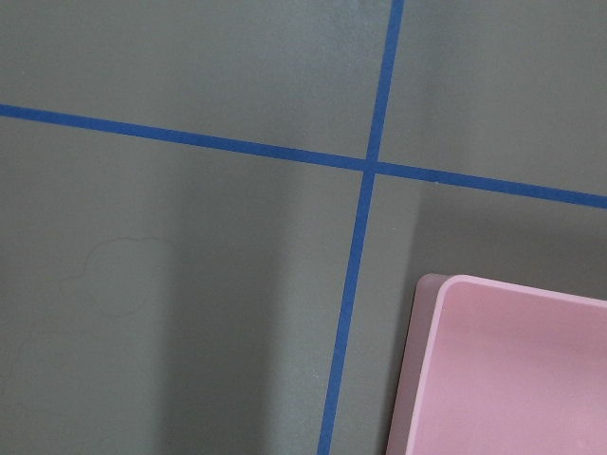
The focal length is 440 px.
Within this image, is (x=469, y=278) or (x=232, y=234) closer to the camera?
(x=469, y=278)

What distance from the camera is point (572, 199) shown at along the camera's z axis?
35.9 cm

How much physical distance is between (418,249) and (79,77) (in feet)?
1.072

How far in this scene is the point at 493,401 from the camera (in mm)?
359

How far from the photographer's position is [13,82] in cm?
38.2

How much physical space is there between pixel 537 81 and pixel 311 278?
24.7 cm

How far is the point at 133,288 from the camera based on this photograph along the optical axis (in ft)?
1.240

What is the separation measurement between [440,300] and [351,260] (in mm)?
113

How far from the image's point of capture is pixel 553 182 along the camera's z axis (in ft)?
1.182

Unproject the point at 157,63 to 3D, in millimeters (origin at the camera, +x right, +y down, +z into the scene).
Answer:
(-126, -140, 376)

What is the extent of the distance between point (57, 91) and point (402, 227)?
32.0 cm

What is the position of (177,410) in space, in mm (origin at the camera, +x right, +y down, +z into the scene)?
(-109, 159, 377)

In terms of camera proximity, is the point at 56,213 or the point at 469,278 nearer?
the point at 469,278

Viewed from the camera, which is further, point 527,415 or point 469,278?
point 527,415

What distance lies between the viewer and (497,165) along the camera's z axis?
362 mm

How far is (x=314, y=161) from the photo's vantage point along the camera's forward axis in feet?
1.214

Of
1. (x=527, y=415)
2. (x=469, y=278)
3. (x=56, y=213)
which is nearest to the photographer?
(x=469, y=278)

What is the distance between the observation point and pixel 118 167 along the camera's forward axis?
14.89 inches

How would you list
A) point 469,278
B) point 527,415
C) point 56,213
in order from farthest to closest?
point 56,213 → point 527,415 → point 469,278

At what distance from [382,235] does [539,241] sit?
0.419 ft

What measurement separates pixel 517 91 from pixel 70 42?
1.254 feet

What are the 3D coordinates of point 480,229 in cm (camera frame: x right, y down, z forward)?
(14.5, 0.3, 36.3)

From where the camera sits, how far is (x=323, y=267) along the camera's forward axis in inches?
14.56
